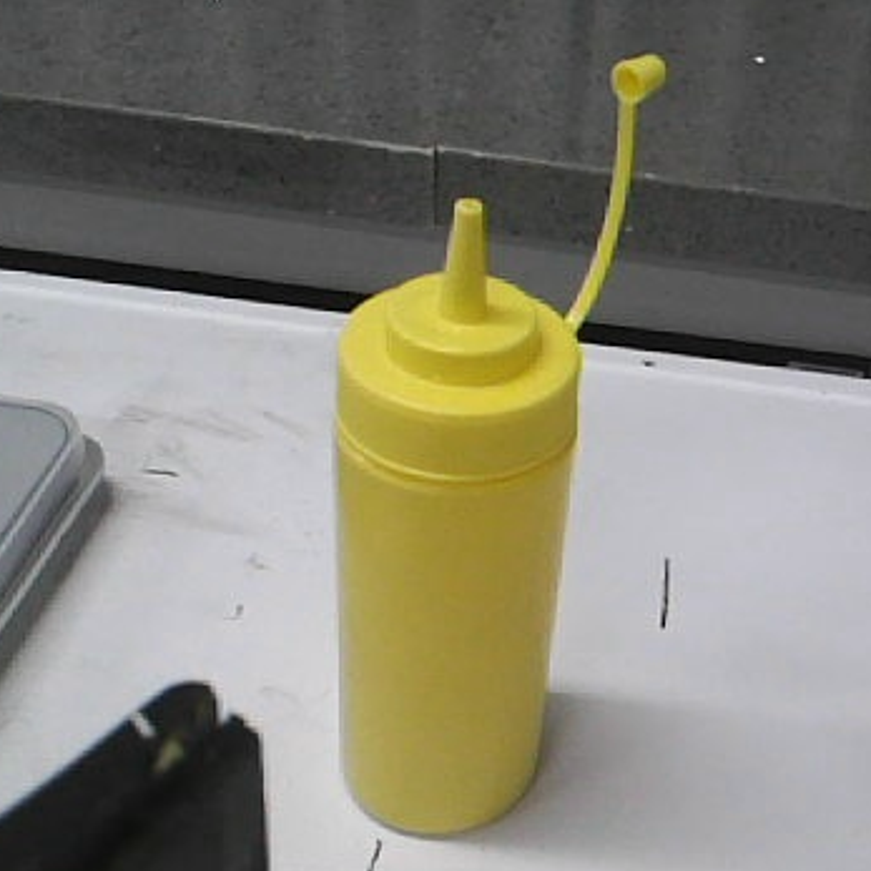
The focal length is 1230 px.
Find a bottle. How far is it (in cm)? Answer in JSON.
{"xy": [458, 365], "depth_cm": 28.7}
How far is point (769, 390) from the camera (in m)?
0.590
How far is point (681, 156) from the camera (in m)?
0.567
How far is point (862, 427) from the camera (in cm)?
57.4
